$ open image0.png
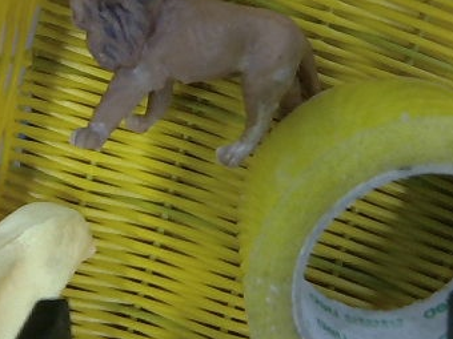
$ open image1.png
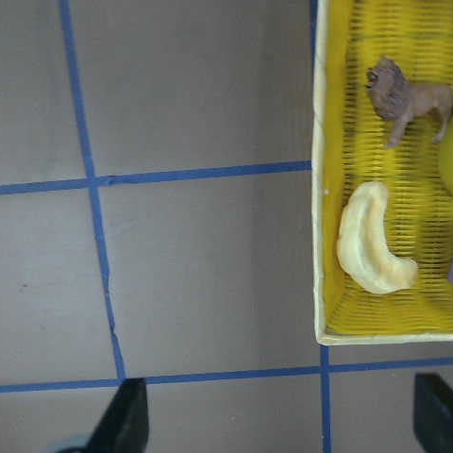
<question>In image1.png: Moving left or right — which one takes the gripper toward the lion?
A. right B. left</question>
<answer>A</answer>
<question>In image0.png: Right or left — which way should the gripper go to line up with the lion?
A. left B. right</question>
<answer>A</answer>
